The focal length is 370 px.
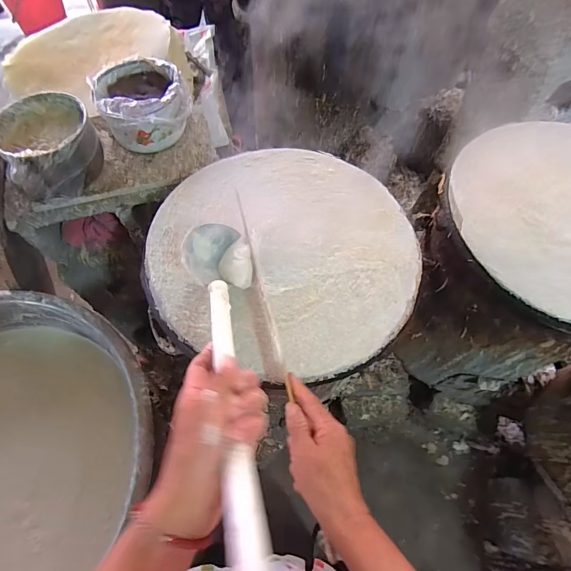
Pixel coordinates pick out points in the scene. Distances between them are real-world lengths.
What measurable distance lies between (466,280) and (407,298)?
145 millimetres

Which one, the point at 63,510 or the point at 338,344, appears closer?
the point at 338,344

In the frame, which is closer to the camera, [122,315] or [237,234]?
[237,234]

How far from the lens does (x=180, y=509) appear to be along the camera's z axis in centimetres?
25.0

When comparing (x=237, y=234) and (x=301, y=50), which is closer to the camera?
(x=237, y=234)

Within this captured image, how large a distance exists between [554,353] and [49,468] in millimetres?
858

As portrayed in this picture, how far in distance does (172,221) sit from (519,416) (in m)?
0.961

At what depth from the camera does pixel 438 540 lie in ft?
3.373

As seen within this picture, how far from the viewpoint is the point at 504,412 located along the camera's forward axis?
97.2 centimetres

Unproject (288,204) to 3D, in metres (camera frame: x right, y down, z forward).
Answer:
(0.003, -0.120, 0.546)

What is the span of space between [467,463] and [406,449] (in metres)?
0.225

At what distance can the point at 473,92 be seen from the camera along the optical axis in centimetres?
95.8

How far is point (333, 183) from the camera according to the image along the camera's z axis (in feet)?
1.897

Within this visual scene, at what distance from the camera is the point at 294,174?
58.3 centimetres

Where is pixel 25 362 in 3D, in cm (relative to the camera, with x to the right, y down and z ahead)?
(-49.7, 14.7, 67.2)

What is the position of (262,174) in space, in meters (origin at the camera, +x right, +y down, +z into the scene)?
(-0.038, -0.173, 0.580)

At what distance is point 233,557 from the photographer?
8.59 inches

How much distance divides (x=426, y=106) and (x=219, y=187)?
1.031 m

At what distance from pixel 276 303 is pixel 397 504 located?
91.0cm

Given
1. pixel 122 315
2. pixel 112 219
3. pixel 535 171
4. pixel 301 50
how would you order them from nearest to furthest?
pixel 535 171, pixel 112 219, pixel 301 50, pixel 122 315

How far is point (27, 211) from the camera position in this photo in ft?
2.067

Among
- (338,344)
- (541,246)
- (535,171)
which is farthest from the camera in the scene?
(535,171)

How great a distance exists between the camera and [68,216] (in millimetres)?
642
